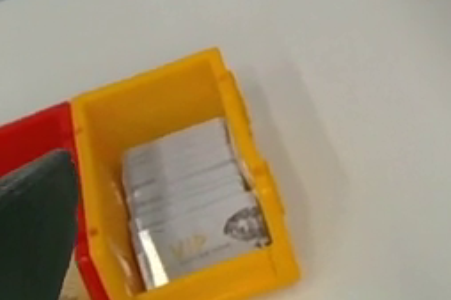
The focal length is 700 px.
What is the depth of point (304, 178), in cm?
53.7
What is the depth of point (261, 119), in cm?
58.1
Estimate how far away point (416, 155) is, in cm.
53.3
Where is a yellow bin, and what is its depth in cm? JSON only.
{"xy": [192, 89], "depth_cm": 54.5}
